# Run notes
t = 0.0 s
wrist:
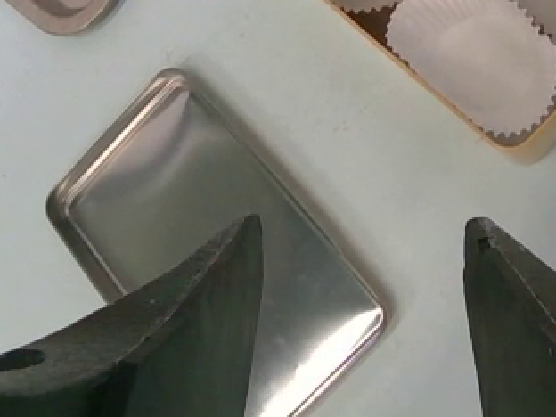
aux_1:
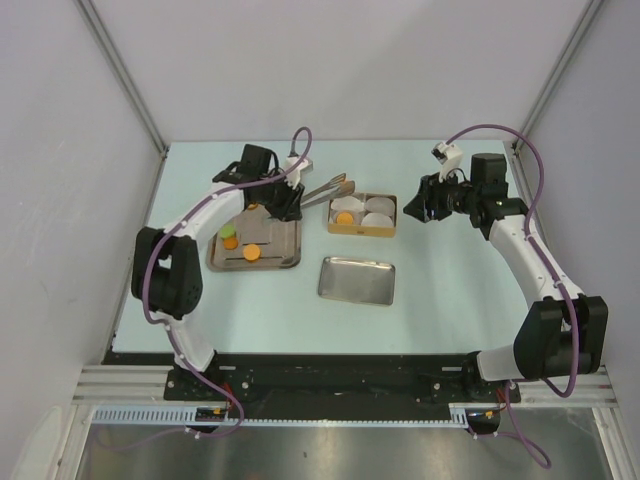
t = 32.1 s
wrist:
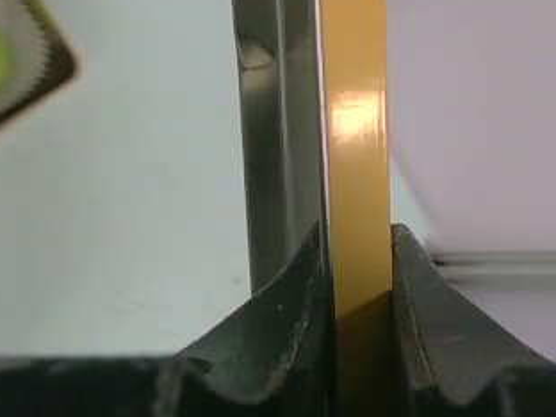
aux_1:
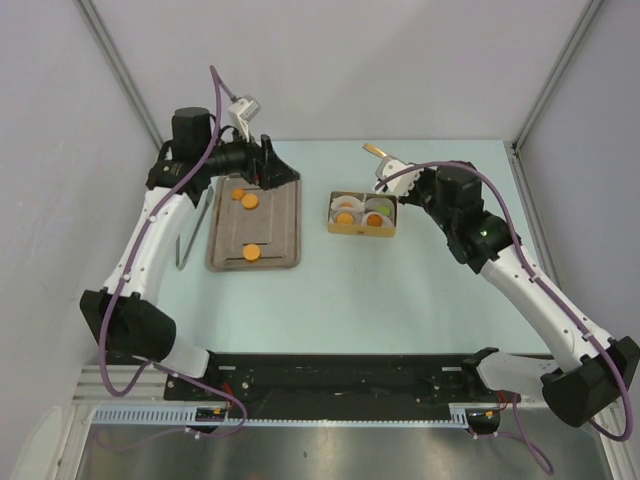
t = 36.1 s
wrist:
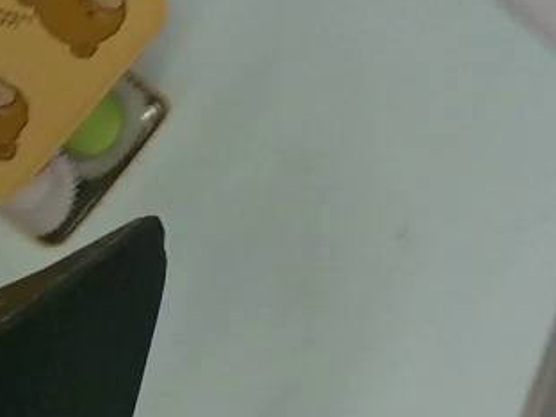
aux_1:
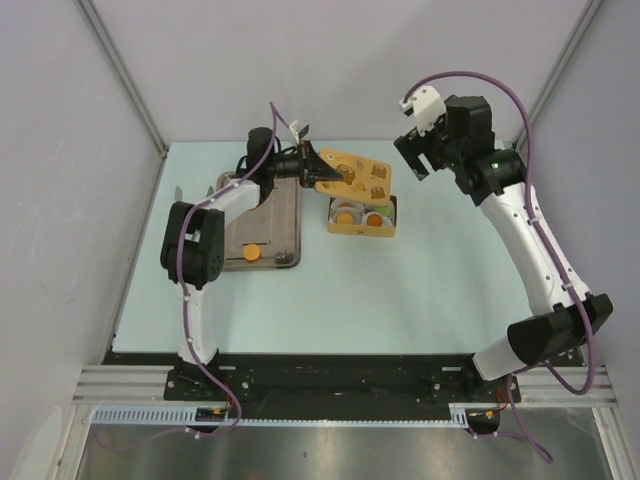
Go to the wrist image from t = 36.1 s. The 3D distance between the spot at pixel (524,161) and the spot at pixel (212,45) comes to 27.4 cm.
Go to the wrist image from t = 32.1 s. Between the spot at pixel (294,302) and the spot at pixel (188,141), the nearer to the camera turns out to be the spot at pixel (294,302).
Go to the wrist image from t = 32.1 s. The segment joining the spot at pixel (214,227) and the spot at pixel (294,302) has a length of 44.1 cm.
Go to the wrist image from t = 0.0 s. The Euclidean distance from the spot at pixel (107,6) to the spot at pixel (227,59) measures 9.0 cm.
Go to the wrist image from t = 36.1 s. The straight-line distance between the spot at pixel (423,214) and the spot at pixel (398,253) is 3.7 cm.
